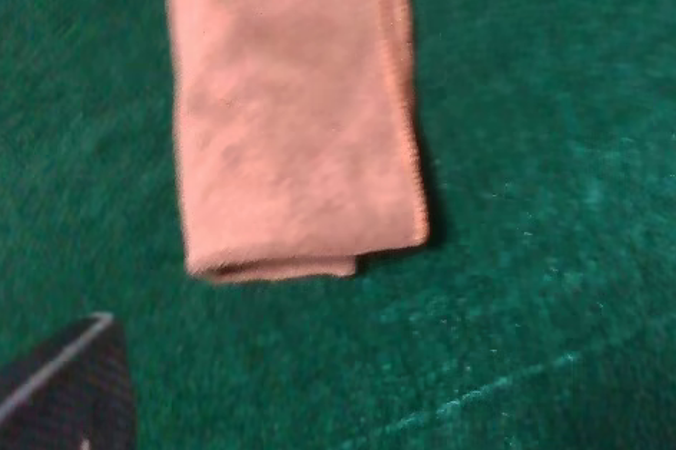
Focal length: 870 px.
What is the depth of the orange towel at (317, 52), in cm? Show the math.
Real size: about 10.0 cm
Edges: (171, 59), (412, 48)
Apparent size = sqrt((412 - 171)^2 + (59 - 48)^2) = 241 px
Distance from the camera = focal length * real size / apparent size = 870 * 10.0 / 241 = 36.1 cm
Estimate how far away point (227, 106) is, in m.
0.349
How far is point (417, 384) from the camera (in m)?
0.368
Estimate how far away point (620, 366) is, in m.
0.372
